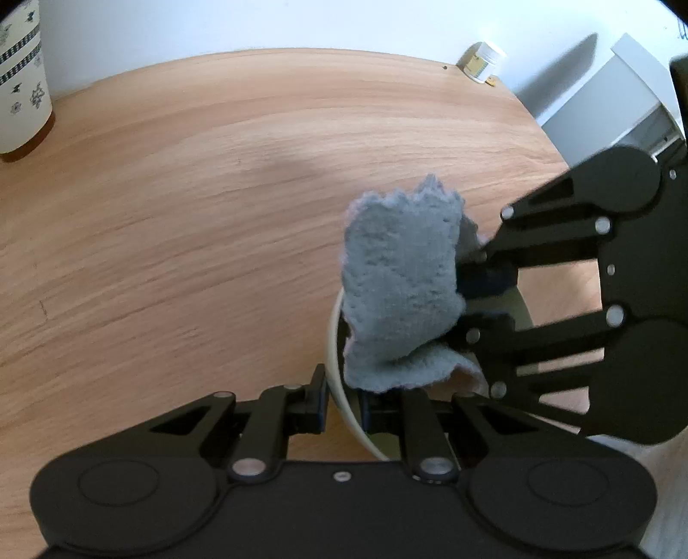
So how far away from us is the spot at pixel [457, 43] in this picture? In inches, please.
13.4 in

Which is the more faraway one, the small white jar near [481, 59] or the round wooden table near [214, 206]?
the small white jar

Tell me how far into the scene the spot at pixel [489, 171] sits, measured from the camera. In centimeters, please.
30.3 cm

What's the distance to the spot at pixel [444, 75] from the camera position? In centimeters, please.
36.1 cm

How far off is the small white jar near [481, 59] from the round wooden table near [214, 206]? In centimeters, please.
44.3 cm

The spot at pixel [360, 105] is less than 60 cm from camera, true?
yep

